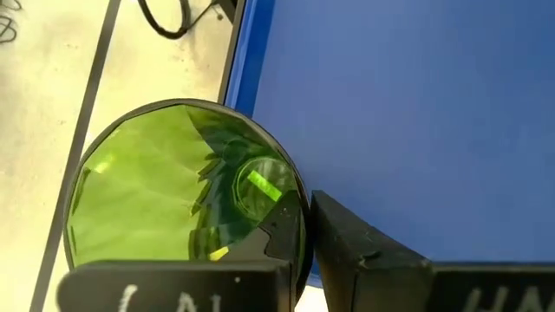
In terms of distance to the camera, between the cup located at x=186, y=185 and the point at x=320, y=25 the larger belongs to the point at x=320, y=25.
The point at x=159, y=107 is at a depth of 0.12 meters.
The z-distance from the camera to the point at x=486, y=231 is 0.21 meters.
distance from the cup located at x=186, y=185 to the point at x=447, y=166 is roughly 0.20 meters
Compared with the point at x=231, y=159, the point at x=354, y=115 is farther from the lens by 0.11 meters.
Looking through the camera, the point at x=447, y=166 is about 0.22 meters away.
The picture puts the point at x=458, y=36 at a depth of 0.23 meters.
